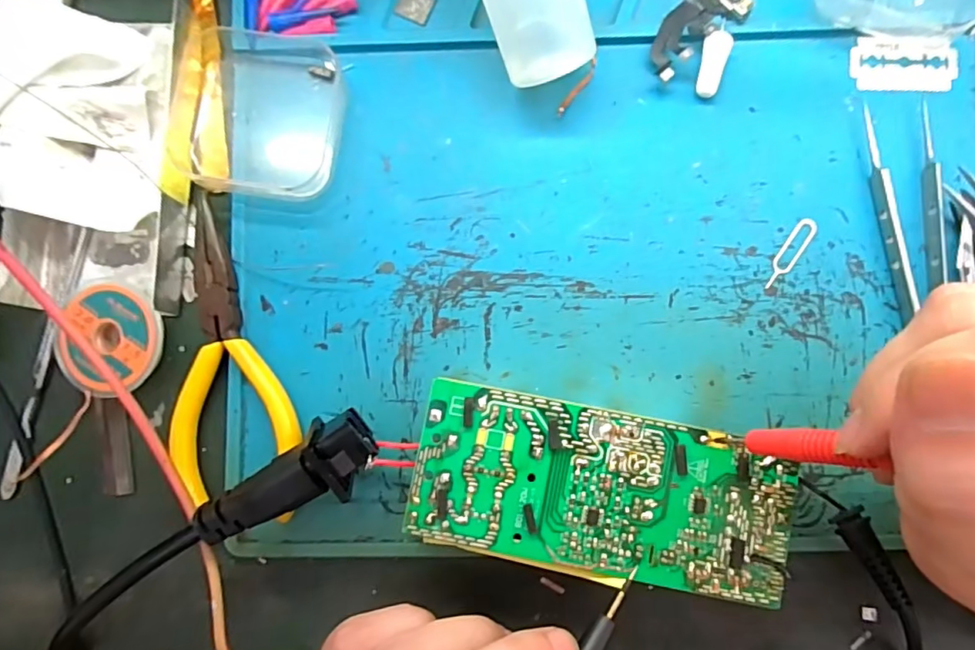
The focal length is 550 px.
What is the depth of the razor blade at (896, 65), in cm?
22.3
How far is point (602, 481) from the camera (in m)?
0.191
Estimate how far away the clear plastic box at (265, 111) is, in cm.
22.1
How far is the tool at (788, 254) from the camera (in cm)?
21.8
